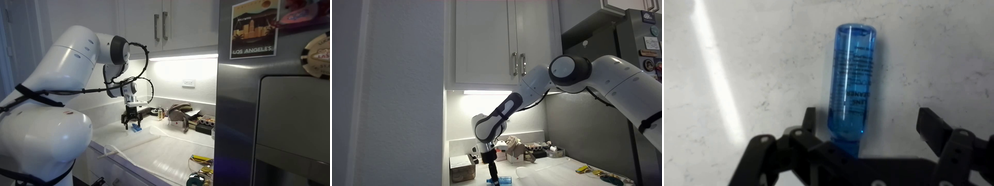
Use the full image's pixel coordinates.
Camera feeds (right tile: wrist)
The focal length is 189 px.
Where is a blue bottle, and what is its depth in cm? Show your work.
Pixel: (851, 82)
Edges: (830, 88), (869, 91)
Size in pixels = √((869 − 830)² + (91 − 88)²) = 39 px
True size ≈ 3.0 cm
Distance = focal length × true size ÷ size in pixels = 189 × 3.0 ÷ 39 = 14.5 cm
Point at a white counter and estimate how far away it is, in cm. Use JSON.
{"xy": [934, 51], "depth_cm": 17.0}
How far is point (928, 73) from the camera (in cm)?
17.1
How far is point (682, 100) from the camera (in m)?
0.153
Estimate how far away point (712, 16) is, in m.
0.151
